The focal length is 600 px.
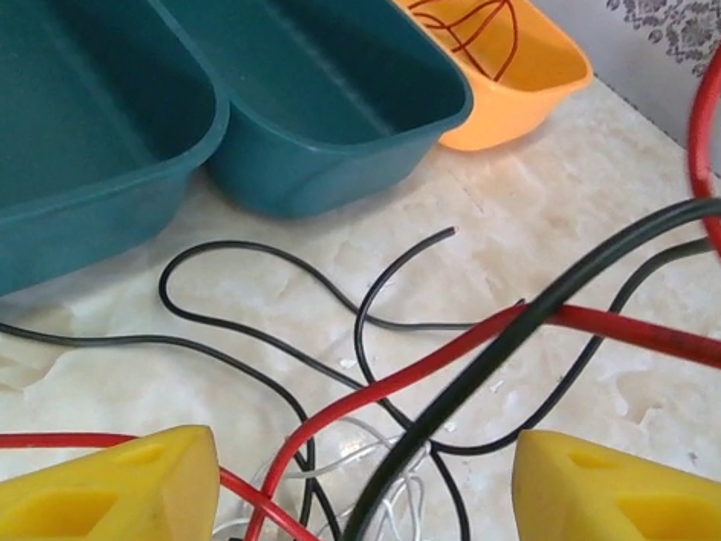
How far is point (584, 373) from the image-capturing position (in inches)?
13.27

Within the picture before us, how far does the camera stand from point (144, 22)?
265 mm

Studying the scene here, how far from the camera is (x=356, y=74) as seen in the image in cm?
39.8

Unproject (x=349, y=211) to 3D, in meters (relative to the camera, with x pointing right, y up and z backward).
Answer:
(-0.006, 0.033, -0.339)

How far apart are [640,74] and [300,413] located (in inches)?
24.10

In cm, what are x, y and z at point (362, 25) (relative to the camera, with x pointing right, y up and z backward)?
(0.2, 15.9, -38.3)

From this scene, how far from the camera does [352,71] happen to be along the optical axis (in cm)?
39.9

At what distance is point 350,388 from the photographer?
0.886 feet

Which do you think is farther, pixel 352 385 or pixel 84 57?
pixel 84 57

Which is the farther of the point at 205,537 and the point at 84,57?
the point at 84,57

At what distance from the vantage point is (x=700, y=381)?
1.237 feet

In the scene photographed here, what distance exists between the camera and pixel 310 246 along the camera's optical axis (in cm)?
31.1

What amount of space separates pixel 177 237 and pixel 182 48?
0.085m

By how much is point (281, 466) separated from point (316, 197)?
13.3cm

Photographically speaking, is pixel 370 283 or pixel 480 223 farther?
pixel 480 223

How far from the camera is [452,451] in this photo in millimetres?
272

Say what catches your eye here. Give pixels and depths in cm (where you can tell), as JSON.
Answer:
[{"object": "orange tray", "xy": [501, 51], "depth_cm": 49.5}, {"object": "red strand", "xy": [677, 346]}, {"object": "black strand", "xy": [591, 265]}]

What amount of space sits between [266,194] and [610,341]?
0.736 ft
